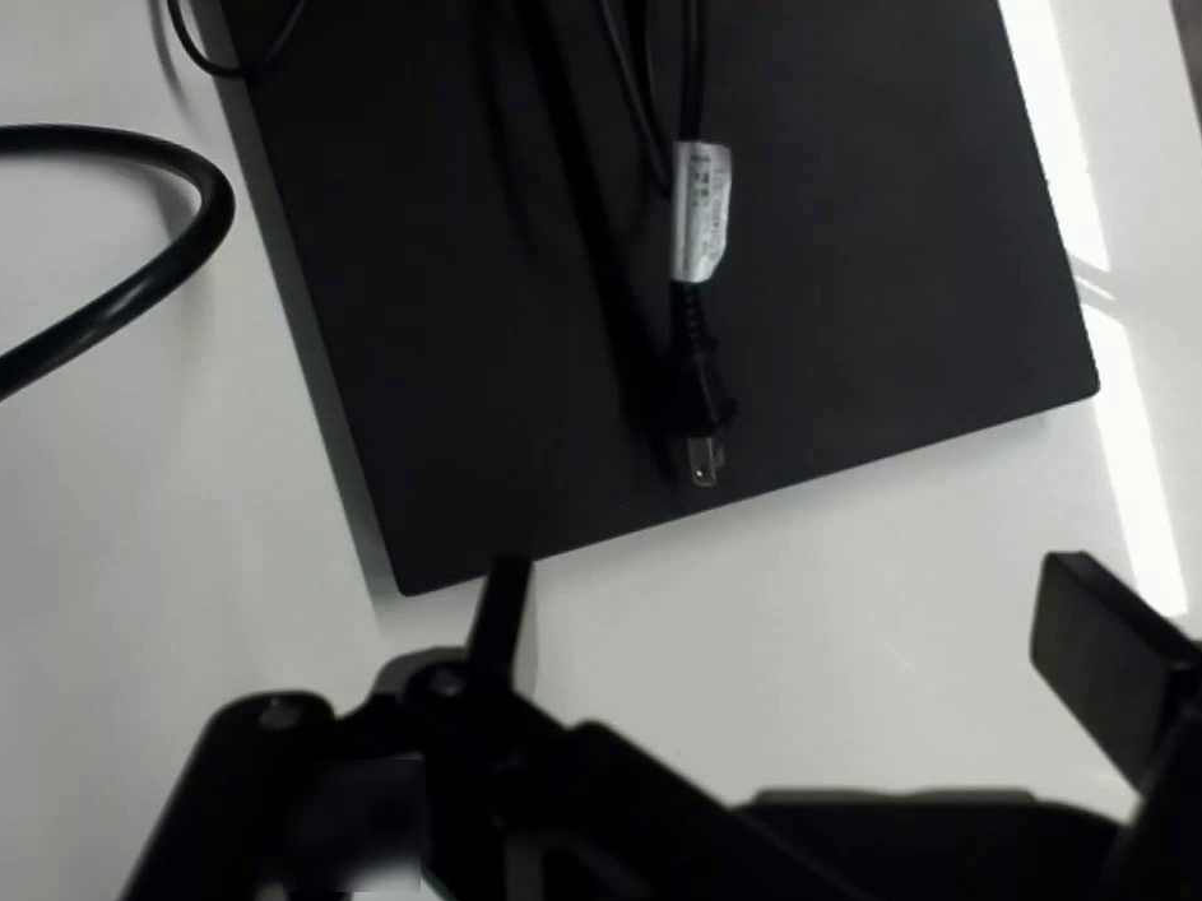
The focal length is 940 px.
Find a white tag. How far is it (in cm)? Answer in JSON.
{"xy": [702, 176], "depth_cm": 23.9}
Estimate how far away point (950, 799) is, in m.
0.096
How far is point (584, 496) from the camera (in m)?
0.284
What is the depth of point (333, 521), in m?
0.295
